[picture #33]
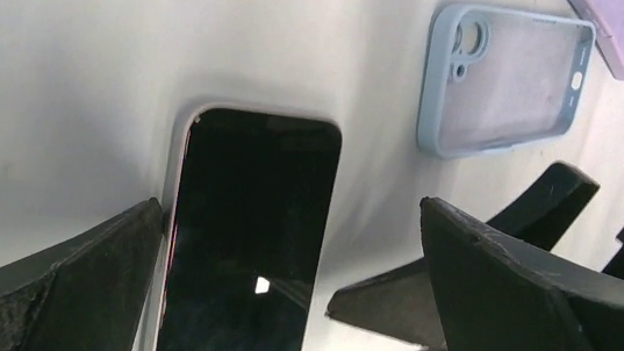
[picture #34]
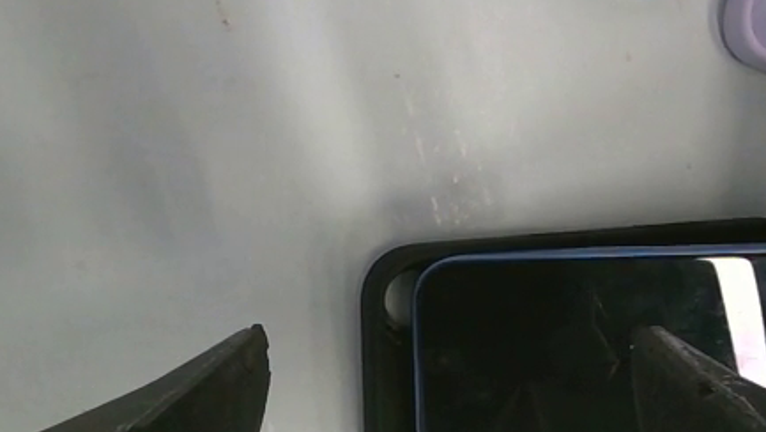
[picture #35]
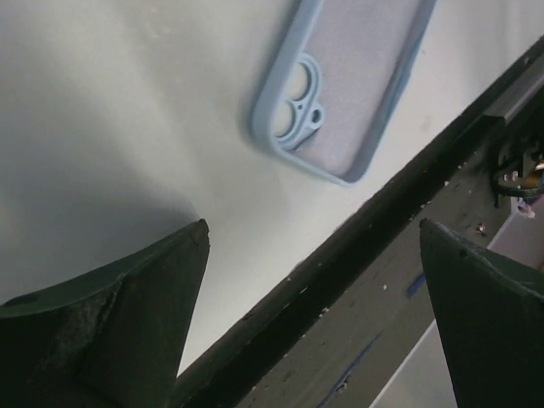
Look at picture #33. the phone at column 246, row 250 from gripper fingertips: 3.1 cm.
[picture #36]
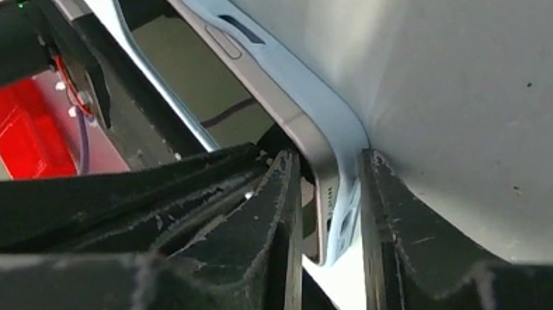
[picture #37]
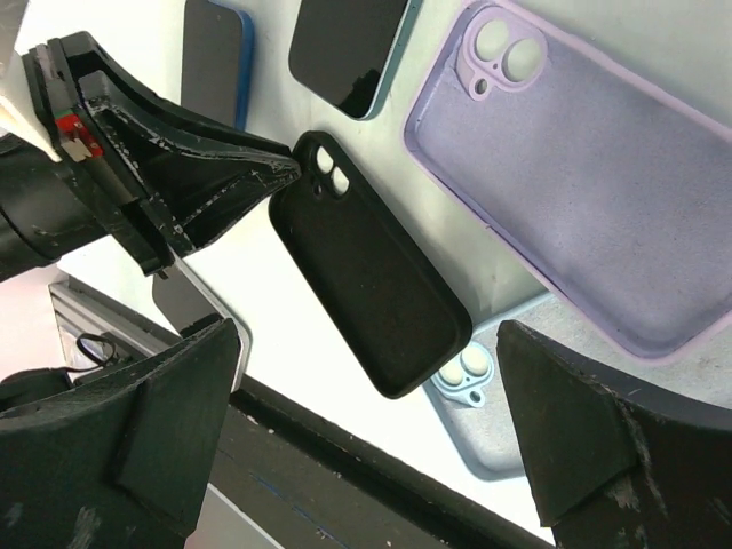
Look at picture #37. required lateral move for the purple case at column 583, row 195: Right.
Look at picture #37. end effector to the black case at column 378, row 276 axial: 7.9 cm.
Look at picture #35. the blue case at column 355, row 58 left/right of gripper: Right.
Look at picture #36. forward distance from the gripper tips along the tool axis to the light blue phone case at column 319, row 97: 1.0 cm.
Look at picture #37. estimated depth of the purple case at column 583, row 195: 16.9 cm.
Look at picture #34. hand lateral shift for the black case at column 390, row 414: 1.6 cm to the left.
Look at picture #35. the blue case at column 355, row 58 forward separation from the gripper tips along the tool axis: 8.0 cm.
